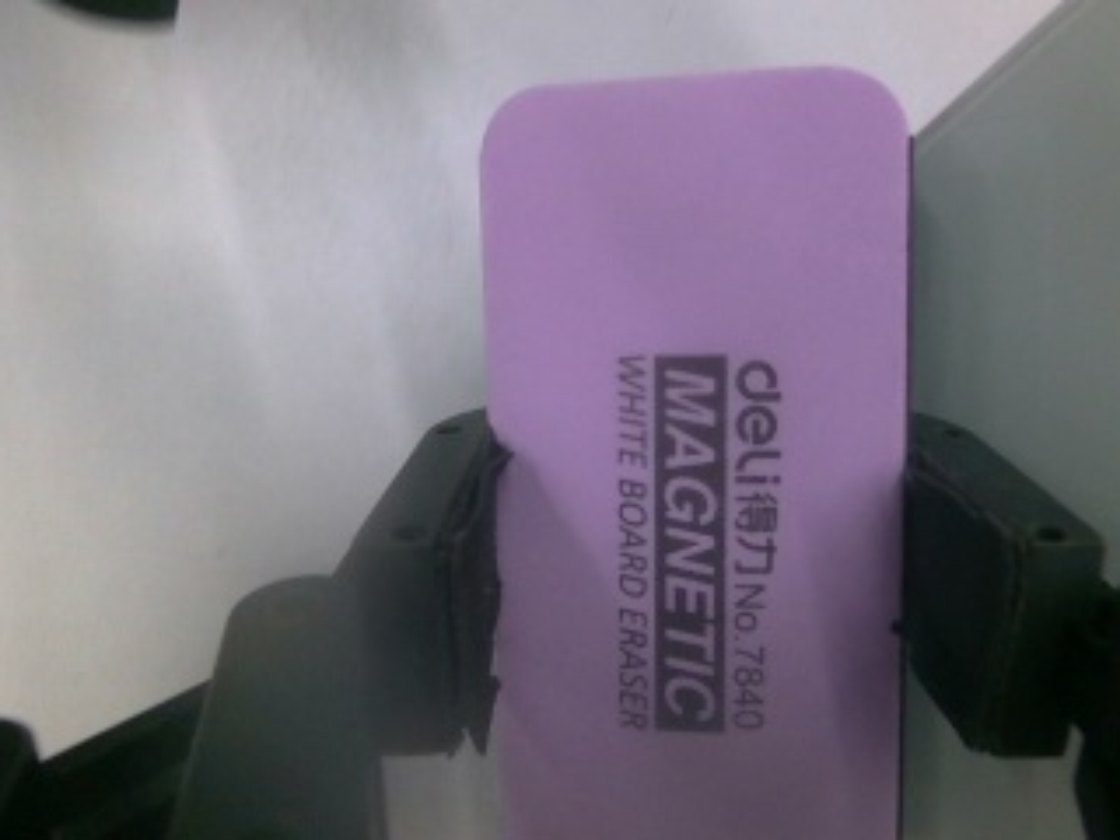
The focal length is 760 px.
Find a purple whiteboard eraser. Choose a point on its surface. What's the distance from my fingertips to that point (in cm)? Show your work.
Where the fingertips would meet: at (682, 463), depth ~ 11.2 cm
Purple whiteboard eraser: at (698, 197), depth ~ 7.9 cm
Forward = object depth - fingertip depth = 7.9 - 11.2 = -3.3 cm
Right of the fingertips ~ -0.1 cm
Down from the fingertips ~ -2.9 cm
Total distance = sqrt(forward**2 + right**2 + down**2) = sqrt((-3.3)**2 + (-0.1)**2 + (-2.9)**2) = 4.4 cm
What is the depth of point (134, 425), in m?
0.141
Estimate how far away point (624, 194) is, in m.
0.080
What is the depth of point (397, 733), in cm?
7.0
